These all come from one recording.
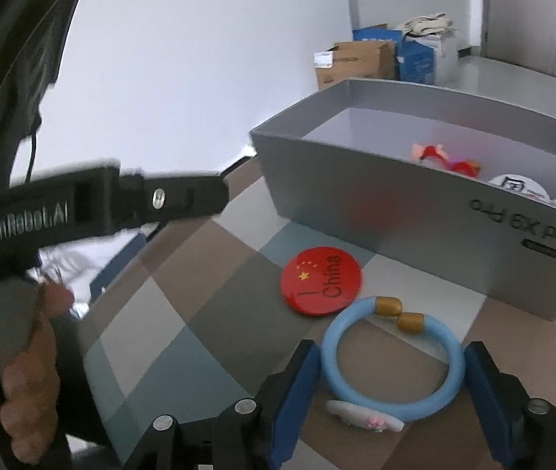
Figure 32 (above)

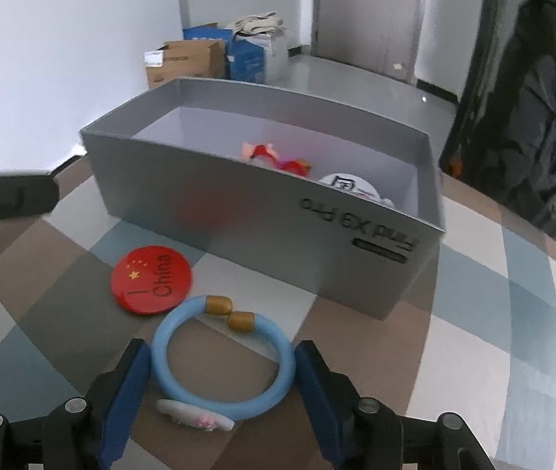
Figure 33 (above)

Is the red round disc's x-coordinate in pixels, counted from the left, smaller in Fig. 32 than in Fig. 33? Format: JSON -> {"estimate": "no"}
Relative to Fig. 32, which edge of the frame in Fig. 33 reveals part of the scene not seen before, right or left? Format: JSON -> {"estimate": "right"}
